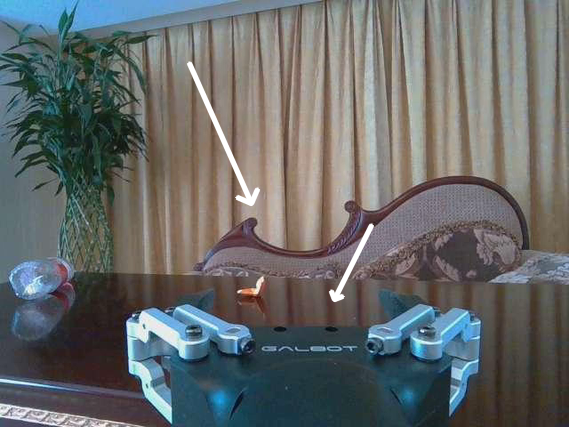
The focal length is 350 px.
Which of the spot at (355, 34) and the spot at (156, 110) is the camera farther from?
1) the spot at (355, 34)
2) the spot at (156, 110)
2)
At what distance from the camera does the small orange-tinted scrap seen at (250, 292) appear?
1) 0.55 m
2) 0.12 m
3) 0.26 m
1)
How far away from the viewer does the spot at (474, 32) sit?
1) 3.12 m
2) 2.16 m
2)
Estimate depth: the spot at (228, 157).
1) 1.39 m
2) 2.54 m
2)
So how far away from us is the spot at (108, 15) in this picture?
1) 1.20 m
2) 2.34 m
2)
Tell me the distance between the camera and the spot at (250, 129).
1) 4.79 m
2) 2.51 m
2)
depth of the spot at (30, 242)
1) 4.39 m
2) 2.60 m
2)
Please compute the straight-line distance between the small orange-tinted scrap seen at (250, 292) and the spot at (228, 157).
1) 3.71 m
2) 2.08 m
2)
